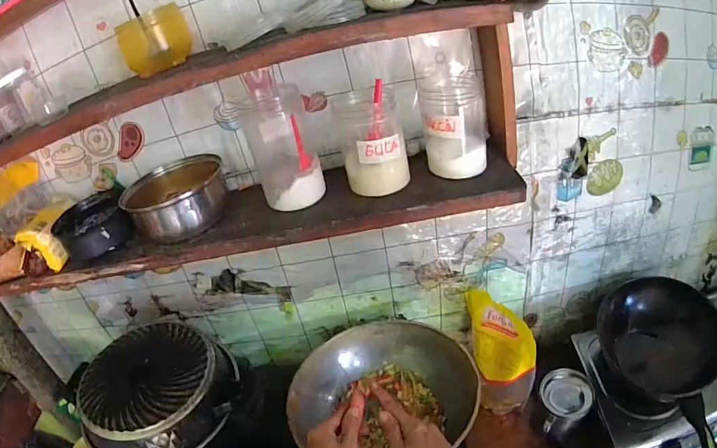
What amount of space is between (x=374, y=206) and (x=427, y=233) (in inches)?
8.88

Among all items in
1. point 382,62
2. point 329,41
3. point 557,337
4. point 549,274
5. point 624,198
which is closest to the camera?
point 329,41

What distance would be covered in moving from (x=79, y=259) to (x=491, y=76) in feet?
2.311

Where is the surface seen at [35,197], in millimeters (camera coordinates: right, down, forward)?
(-622, -64, 648)

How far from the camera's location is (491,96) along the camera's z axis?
61.3cm

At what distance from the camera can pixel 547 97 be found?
65.1 cm

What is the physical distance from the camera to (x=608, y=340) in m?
0.756

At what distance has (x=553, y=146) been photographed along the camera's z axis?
699mm

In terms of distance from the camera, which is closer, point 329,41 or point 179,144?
point 329,41

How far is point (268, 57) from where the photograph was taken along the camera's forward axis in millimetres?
445

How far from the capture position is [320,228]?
1.853ft

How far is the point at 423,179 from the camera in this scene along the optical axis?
60.5cm

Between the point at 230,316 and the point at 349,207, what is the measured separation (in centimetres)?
44.0

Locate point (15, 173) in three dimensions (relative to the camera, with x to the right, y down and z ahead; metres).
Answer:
(-0.584, -0.101, 0.552)

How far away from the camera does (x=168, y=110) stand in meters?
0.618

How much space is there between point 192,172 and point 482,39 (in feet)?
1.661

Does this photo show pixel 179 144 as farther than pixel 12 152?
Yes

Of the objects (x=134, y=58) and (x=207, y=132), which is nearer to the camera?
(x=134, y=58)

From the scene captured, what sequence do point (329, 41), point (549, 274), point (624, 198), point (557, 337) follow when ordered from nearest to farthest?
point (329, 41) < point (624, 198) < point (549, 274) < point (557, 337)

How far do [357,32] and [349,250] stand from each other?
0.438 m

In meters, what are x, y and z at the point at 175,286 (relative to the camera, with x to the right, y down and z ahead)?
(-0.379, 0.129, 0.817)

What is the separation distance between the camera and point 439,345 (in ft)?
2.390

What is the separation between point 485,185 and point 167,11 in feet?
1.632
